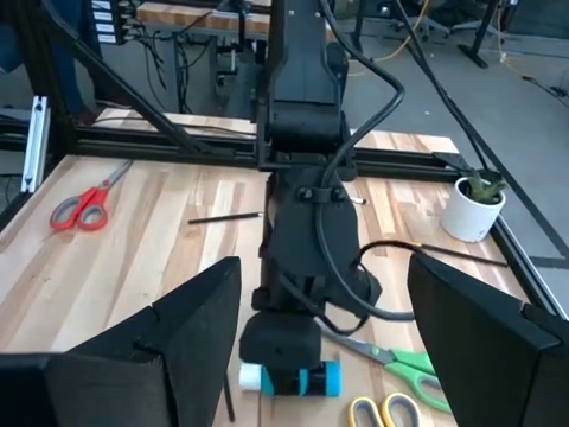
Input: I need the actual distance from pixel (x=16, y=91) to the teal paint bottle @ (x=301, y=380), not the on-screen one.
Output: 2.65 metres
Input: Kindly provide the distance between pixel (x=349, y=19) and pixel (x=503, y=50).
Output: 1.88 metres
Input: Is pixel (x=349, y=19) nearer the camera than pixel (x=438, y=209), or is it the reverse?
Output: pixel (x=438, y=209)
Input: What is the true 3D distance from pixel (x=291, y=234) to pixel (x=512, y=349)?
Output: 0.20 metres
